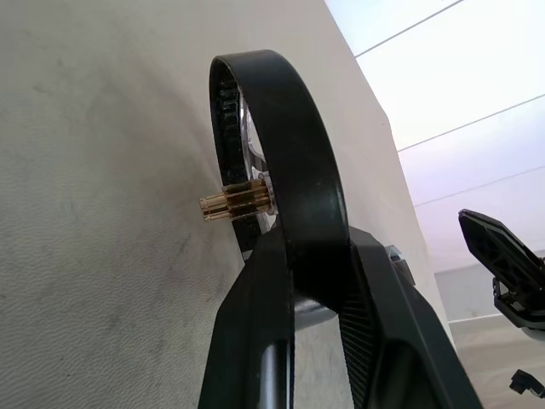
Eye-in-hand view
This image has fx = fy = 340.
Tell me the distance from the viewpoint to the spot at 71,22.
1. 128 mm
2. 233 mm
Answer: 1
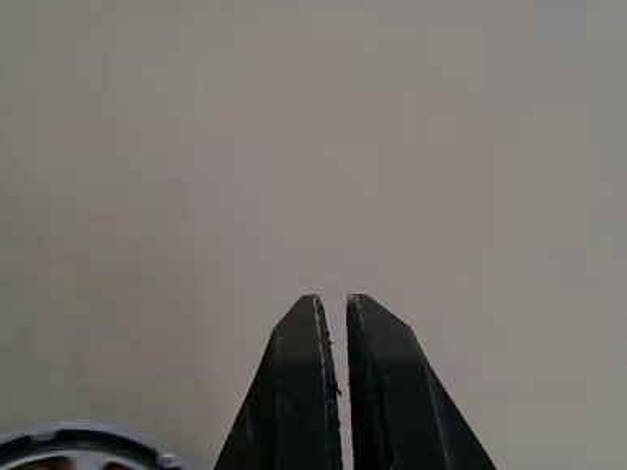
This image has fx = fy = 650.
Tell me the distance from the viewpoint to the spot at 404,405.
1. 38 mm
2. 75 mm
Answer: 2
